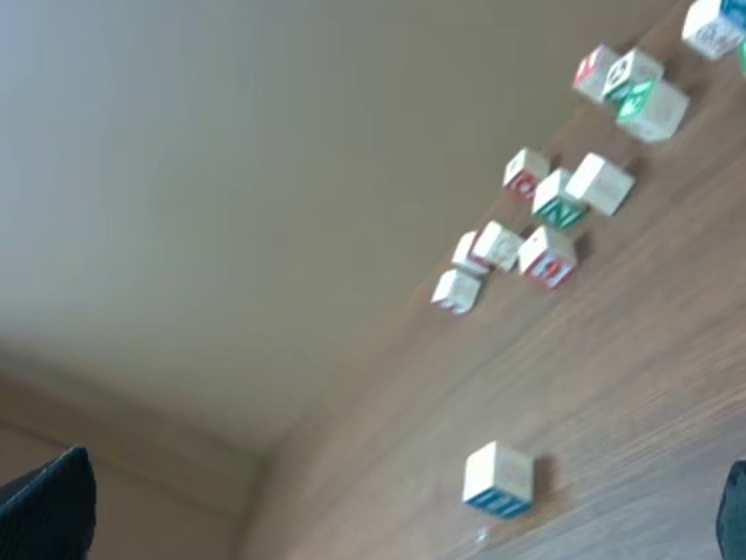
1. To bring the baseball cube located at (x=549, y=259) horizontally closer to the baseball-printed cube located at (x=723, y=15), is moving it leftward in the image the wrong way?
yes
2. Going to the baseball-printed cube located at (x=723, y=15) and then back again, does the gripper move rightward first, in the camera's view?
yes
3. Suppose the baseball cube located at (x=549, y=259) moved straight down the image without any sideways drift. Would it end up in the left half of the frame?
no
